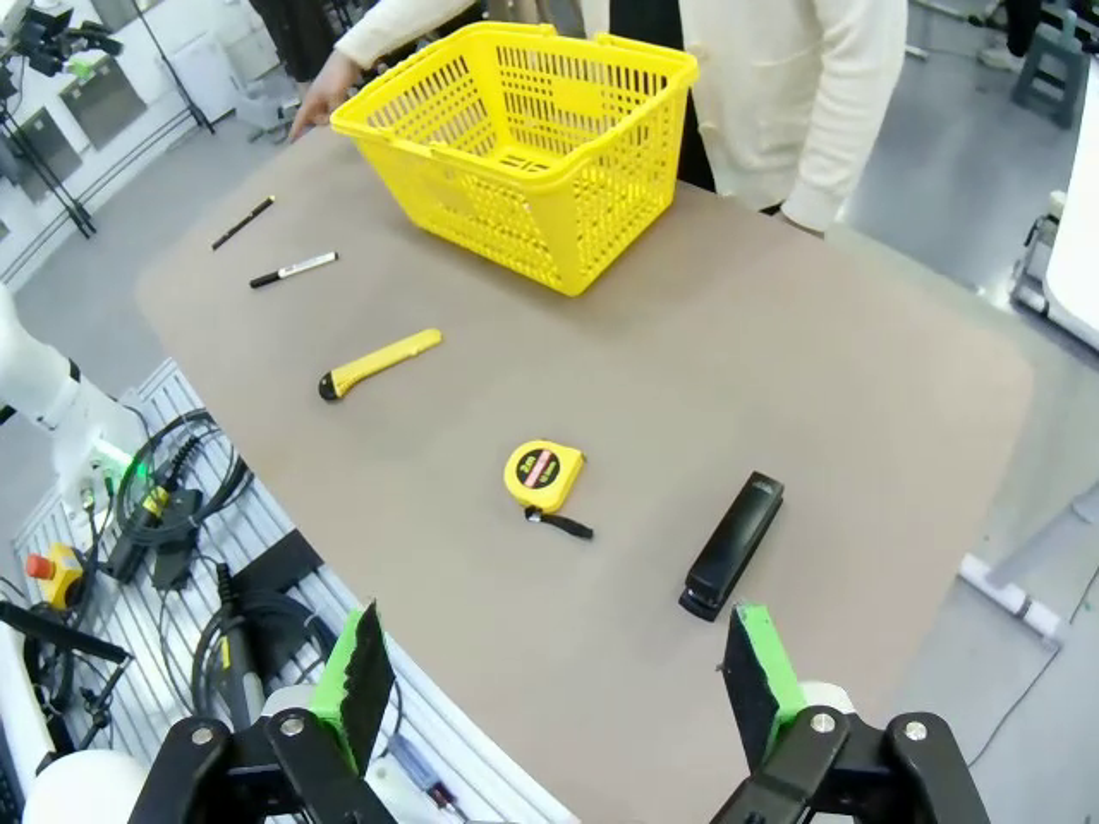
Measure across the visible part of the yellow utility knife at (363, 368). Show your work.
Actual size ≈ 14.1 cm
Edges: (319, 393), (434, 330)
Size in the image = sqrt((434 - 319)^2 + (393 - 330)^2) = 131 px
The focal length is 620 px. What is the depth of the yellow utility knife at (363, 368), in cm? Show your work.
Distance = focal length * actual size / size in the image = 620 * 14.1 / 131 = 66.7 cm
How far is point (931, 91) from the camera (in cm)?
219.5
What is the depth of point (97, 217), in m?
3.231
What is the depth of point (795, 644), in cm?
43.1
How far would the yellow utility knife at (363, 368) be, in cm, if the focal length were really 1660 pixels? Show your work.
Distance = focal length * actual size / size in the image = 1660 * 14.1 / 131 = 178.7 cm
